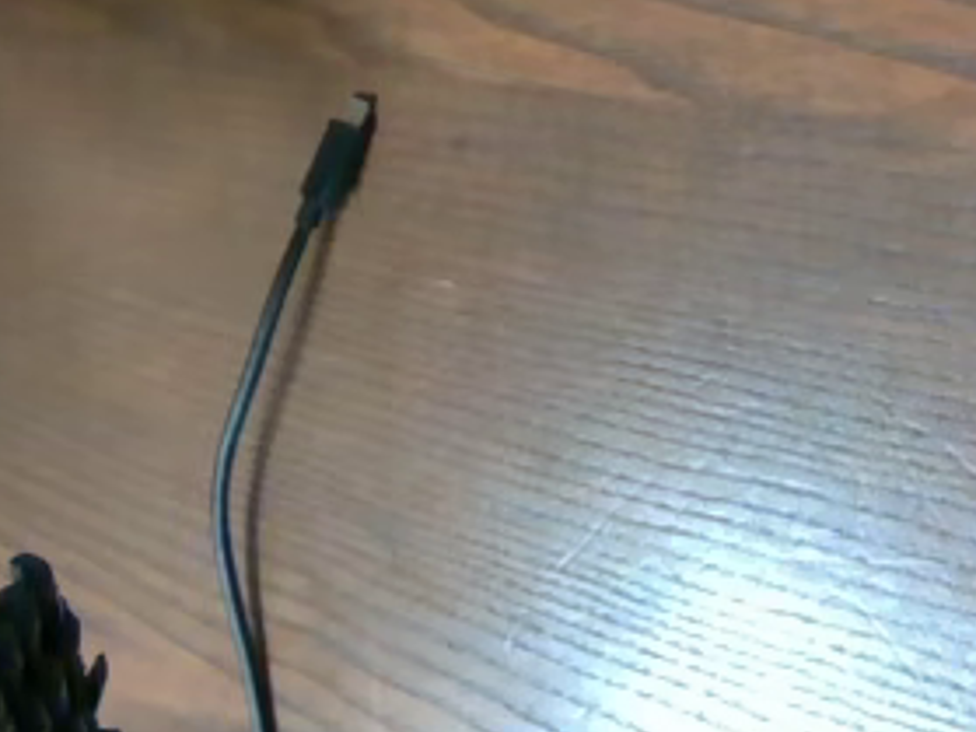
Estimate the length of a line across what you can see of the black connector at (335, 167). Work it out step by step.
Real size ≈ 3.7 cm
Opposite edges: (311, 222), (369, 95)
Size in pixels = √((369 − 311)² + (222 − 95)²) = 140 px
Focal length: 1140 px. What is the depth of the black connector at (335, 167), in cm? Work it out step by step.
Distance from the camera = focal length × real size / size in pixels = 1140 × 3.7 / 140 = 30.1 cm
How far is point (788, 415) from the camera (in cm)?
25.2
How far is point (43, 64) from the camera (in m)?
0.351
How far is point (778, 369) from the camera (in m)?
0.254
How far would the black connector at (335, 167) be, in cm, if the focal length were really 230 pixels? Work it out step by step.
Distance from the camera = focal length × real size / size in pixels = 230 × 3.7 / 140 = 6.1 cm
